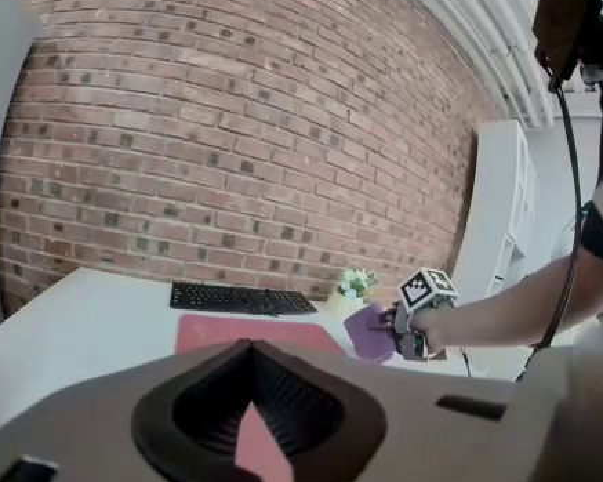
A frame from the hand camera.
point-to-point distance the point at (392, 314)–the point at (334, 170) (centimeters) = 51.1
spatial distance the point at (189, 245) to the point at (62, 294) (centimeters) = 37.1
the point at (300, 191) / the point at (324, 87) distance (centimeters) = 38.2
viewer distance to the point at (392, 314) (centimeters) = 40.9
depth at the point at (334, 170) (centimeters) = 73.2
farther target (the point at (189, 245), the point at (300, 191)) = point at (300, 191)
